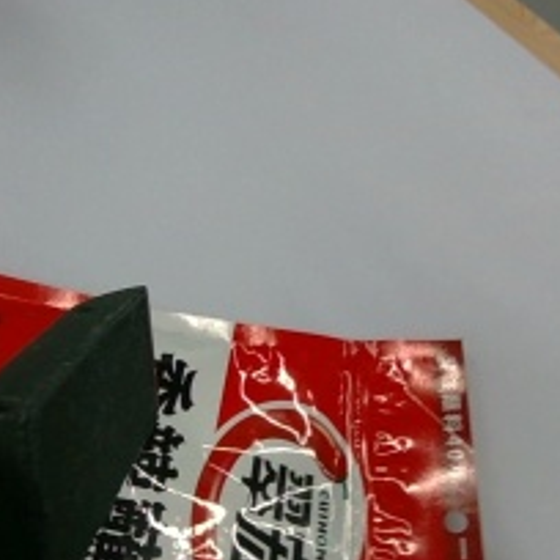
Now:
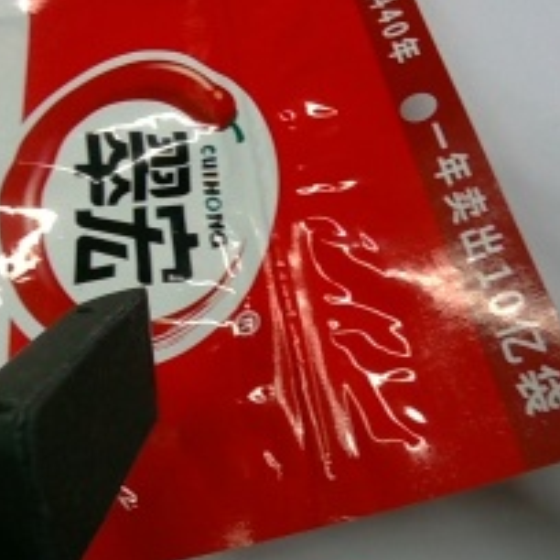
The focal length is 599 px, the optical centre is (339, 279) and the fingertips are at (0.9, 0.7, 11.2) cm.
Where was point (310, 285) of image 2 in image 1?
out of view
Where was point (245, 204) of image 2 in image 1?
[341, 548]
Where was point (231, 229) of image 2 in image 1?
out of view
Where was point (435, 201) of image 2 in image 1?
out of view
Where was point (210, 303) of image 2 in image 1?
out of view
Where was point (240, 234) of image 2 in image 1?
out of view
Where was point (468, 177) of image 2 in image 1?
out of view
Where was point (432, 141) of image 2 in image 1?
[458, 551]
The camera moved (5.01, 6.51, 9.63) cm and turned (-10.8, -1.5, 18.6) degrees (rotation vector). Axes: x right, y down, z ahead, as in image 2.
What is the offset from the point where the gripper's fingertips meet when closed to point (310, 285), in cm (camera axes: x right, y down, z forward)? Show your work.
In image 1: out of view, so can't triangulate
Depth ≈ 11.7 cm
Right of the camera = (x - centre x) × depth / focal length = (310 - 339) × 11.7 / 599 = -0.6 cm
Down from the camera = (y - centre y) × depth / focal length = (285 - 279) × 11.7 / 599 = 0.1 cm
Offset = (right, down, depth) - fingertips = (-0.6, 0.1, 11.7) - (0.9, 0.7, 11.2) = (-1.5, -0.6, 0.5) cm
Would the fingertips close on that exact spot? maybe
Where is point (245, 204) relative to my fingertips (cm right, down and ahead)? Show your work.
In image 1: (341, 548)
Lens distortion: small
Without the rotation = (341, 548) rotated by (10.8, 1.5, -18.6) degrees = (419, 408)
Shift in y = 408 - 204 = 204 px
Pixels from centre = 408 - 279 = 129 px
Depth = (focal length × move down - pixels from centre × move ahead) / shift = (599 × 6.51 - 129 × 9.63) / 204 = (3899.49 - 1242.27) / 204 = 2657.22 / 204 = 13.0 cm
Right of the camera = (x - centre x) × depth / focal length = (245 - 339) × 13.0 / 599 = -2.0 cm
Down from the camera = (y - centre y) × depth / focal length = (204 - 279) × 13.0 / 599 = -1.6 cm
Offset = (right, down, depth) - fingertips = (-2.0, -1.6, 13.0) - (0.9, 0.7, 11.2) = (-2.9, -2.3, 1.8) cm
Would the fingertips close on that exact spot? no
